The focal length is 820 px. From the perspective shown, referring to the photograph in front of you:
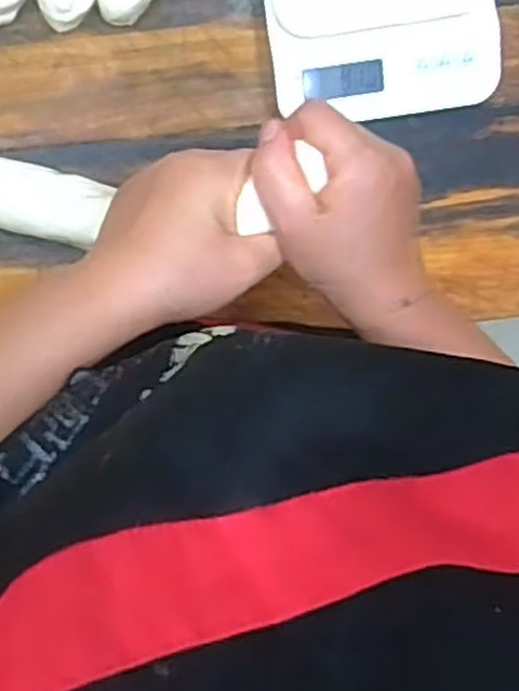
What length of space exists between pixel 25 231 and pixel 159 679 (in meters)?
0.336

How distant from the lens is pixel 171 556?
228 millimetres

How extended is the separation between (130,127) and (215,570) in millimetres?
372

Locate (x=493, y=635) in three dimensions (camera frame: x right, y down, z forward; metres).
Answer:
(0.060, 0.073, 0.227)

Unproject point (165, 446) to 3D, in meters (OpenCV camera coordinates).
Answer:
(-0.029, 0.030, 0.256)

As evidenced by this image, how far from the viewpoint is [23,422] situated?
0.343 metres

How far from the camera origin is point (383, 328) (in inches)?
15.62

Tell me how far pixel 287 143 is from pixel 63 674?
0.259 metres

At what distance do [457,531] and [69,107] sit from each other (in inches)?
15.03

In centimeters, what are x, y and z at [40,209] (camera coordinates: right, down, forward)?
(-13.2, -8.3, 47.6)

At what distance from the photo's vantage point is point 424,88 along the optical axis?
52.2cm

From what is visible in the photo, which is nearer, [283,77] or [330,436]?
[330,436]

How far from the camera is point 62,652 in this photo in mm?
199

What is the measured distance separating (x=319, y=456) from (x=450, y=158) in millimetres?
351

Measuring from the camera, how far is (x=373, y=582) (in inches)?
9.30

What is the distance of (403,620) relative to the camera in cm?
22.9

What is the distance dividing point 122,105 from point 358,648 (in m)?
0.401

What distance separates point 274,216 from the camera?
1.262 ft

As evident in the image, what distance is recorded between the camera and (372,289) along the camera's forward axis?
39.0cm
